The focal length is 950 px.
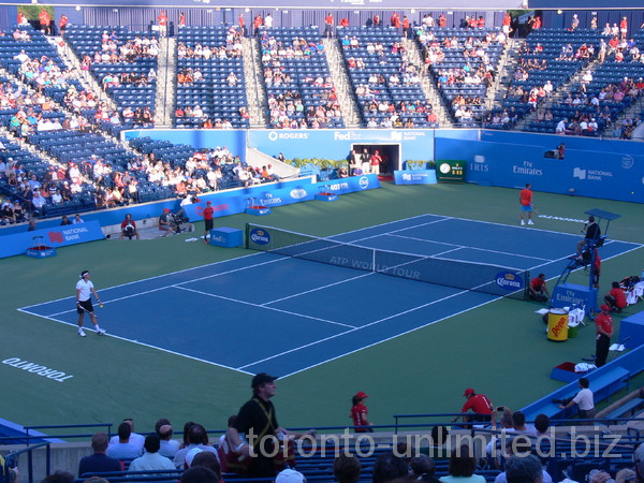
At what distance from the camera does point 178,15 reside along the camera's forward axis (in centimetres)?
5103

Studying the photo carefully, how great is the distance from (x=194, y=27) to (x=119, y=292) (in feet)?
89.9

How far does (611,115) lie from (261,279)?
23.1 metres

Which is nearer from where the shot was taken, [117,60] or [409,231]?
[409,231]

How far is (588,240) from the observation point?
23859 mm

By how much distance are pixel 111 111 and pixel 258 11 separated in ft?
43.0

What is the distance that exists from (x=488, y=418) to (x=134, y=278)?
48.0 feet

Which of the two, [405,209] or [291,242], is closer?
[291,242]

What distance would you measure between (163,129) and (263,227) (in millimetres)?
12664

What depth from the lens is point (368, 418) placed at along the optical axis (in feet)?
56.4

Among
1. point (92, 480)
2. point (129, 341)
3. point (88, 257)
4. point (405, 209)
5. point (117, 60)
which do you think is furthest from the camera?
point (117, 60)

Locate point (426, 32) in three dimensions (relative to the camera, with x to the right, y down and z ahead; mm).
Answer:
(5724, -11418, 51812)

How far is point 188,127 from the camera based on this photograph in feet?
141

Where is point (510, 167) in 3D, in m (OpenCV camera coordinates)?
(8.51, -3.32, 42.78)

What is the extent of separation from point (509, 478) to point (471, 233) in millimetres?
27322

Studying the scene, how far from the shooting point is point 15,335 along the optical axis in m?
22.0

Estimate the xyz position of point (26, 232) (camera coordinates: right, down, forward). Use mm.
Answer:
(-9423, -291, 30188)

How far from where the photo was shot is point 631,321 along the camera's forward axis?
2006cm

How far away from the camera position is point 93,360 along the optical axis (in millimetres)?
20297

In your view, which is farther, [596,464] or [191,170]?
[191,170]

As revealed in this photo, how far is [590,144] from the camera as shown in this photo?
4200 cm

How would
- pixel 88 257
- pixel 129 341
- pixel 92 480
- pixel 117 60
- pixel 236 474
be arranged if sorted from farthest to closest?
pixel 117 60, pixel 88 257, pixel 129 341, pixel 236 474, pixel 92 480

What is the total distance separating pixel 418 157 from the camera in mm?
45250
